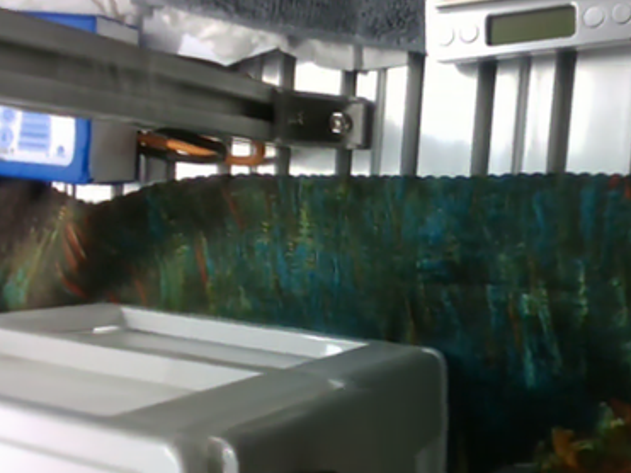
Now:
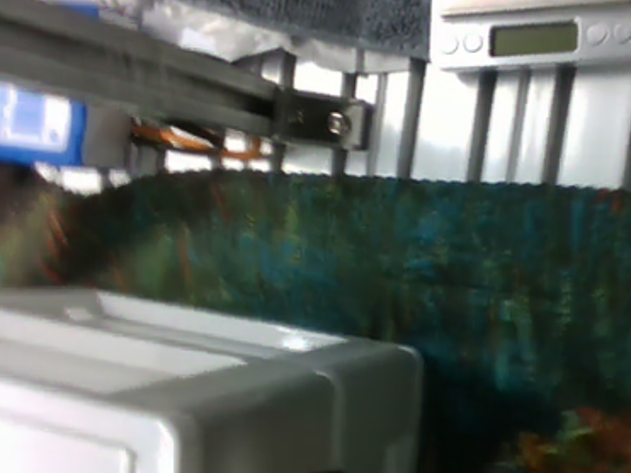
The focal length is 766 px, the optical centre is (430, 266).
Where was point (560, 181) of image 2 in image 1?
[568, 169]
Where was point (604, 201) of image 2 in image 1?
[616, 188]
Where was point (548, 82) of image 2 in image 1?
[549, 69]
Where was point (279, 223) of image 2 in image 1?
[292, 227]
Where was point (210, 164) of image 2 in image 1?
[217, 171]
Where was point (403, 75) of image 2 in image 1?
[402, 70]
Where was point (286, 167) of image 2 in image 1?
[293, 170]
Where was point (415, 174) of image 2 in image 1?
[420, 171]
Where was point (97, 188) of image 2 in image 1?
[109, 196]
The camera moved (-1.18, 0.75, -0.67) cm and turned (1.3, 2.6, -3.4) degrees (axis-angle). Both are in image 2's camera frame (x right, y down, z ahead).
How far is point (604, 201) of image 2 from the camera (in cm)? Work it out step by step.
In image 1: (616, 188)
Lens distortion: small
With the camera's turn undone = (616, 188) rotated by (-1.3, -2.6, 3.4) degrees = (583, 216)
Disparity in x = 583 - 604 = -21 px
Pixels from centre = 583 - 430 = 153 px
Depth = (focal length × move right - pixels from centre × move ahead) / disparity = (766 × (-1.18) - 153 × (-0.67)) / (-21) = (-903.88 - (-102.51)) / (-21) = -801.37 / (-21) = 38.2 cm
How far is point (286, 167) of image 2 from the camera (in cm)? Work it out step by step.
In image 1: (293, 170)
Lens distortion: small
With the camera's turn undone = (293, 170) rotated by (-1.3, -2.6, 3.4) degrees = (263, 178)
Disparity in x = 263 - 286 = -23 px
Pixels from centre = 263 - 430 = -167 px
Depth = (focal length × move right - pixels from centre × move ahead) / disparity = (766 × (-1.18) - (-167) × (-0.67)) / (-23) = (-903.88 - 111.89) / (-23) = -1015.77 / (-23) = 44.2 cm
